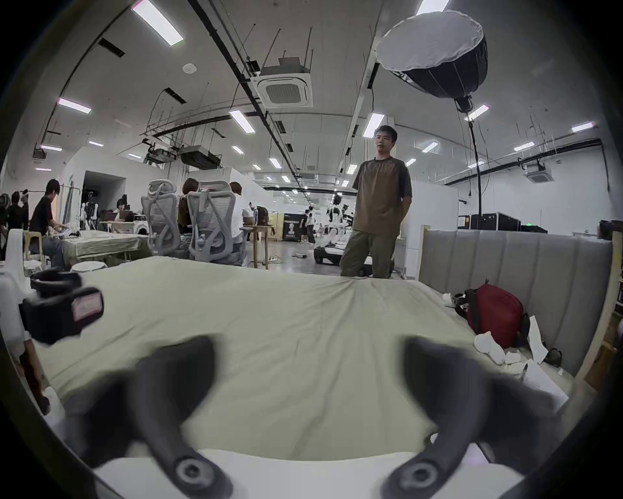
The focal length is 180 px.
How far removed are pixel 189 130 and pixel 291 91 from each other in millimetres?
5738

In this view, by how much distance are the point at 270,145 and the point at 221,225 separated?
21.777ft

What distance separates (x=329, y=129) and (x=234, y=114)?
153.59 inches

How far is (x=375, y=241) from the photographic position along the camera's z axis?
4.456 feet

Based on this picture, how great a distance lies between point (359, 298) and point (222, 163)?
8.099m

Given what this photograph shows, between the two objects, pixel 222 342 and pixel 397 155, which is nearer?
pixel 222 342

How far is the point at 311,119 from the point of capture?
559.4 centimetres

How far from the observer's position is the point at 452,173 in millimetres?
5779

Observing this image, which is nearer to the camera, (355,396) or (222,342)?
(355,396)

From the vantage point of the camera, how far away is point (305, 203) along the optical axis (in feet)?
25.759

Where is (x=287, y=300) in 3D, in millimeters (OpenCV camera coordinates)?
(-93, 195, 682)

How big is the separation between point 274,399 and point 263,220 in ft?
7.151

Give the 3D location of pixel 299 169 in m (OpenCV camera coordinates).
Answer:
(-0.554, -3.794, 8.175)

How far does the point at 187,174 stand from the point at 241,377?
864.6cm

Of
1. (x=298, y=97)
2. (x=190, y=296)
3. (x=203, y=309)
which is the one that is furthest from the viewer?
(x=298, y=97)

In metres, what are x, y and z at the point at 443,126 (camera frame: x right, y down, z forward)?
(4.597, -4.316, 4.413)

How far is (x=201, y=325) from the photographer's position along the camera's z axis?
0.421 metres

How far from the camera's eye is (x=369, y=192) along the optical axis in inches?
52.93

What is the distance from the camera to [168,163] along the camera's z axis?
5.488 m

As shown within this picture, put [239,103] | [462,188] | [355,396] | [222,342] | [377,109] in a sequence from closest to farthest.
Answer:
[355,396] < [222,342] < [239,103] < [377,109] < [462,188]

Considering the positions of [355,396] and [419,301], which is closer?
[355,396]

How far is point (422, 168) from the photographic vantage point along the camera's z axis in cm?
599.7

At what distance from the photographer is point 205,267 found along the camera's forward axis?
1030 mm
